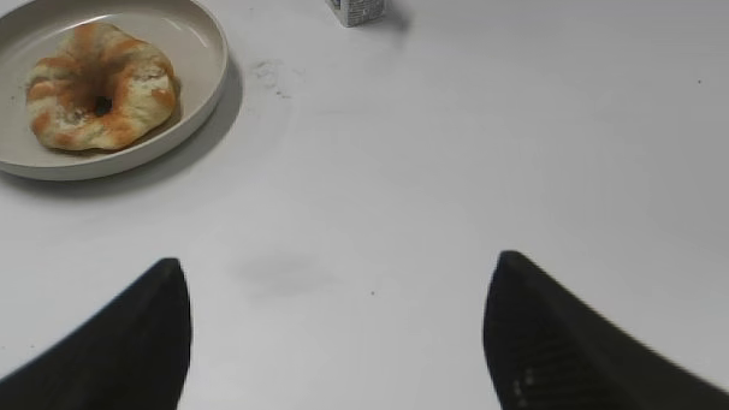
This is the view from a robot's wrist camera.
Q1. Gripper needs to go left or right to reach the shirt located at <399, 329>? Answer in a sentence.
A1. I can't tell, because I don't see any shirt.

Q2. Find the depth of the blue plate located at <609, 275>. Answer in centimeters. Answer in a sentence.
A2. I can't spot any blue plate.

Q3. Locate the plate and estimate the distance from the camera (centimeters).
A3. <206, 34>, 48.5 centimeters

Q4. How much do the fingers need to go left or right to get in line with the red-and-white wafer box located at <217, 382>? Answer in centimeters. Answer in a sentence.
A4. I don't see any red-and-white wafer box in this image.

